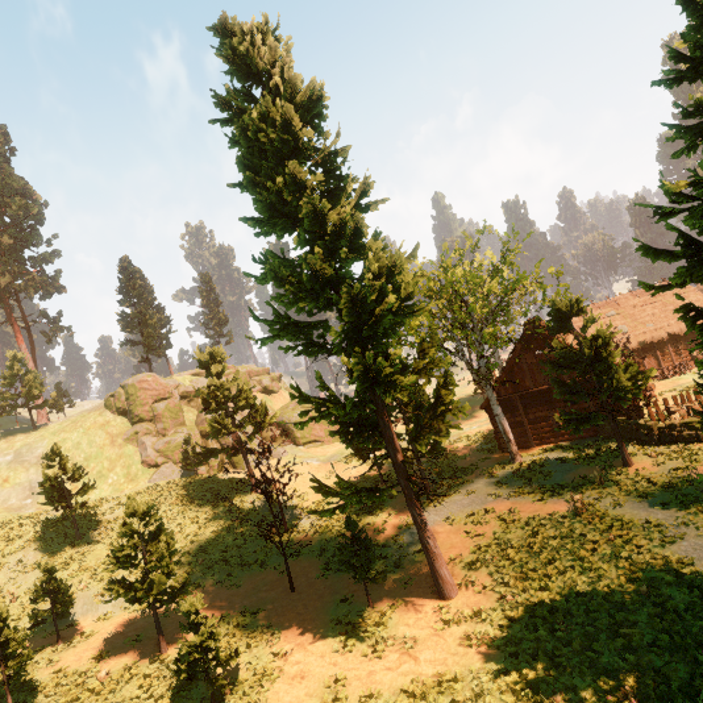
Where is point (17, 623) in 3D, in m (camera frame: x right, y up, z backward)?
(-16.51, -13.38, -20.06)

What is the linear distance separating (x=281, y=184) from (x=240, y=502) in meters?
22.9

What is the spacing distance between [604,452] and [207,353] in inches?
1024

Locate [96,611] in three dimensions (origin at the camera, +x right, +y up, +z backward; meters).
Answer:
(-12.77, -12.96, -20.47)

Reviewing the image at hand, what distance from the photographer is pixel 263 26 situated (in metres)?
17.1

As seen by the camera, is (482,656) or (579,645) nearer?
(579,645)

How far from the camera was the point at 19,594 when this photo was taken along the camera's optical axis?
72.2 ft

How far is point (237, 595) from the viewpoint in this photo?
20.3 m

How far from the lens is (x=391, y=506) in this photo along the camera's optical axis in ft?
82.6

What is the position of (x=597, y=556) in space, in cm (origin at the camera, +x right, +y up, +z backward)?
(870, -726, -1529)

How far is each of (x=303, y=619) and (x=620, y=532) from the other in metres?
12.9

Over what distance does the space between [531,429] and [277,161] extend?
22962 millimetres

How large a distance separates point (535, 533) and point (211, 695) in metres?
13.4

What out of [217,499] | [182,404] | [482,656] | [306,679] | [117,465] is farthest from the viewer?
[182,404]

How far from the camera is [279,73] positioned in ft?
54.3

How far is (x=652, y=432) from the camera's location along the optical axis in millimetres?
22270

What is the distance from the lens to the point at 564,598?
14029 mm

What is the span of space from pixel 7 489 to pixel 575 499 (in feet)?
140

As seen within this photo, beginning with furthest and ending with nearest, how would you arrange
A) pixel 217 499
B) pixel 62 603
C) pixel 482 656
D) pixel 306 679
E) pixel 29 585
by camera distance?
1. pixel 217 499
2. pixel 29 585
3. pixel 62 603
4. pixel 306 679
5. pixel 482 656

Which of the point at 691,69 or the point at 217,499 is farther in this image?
the point at 217,499

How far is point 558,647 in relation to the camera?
1240 centimetres

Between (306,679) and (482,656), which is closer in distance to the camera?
(482,656)

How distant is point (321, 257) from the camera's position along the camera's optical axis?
14.5 meters
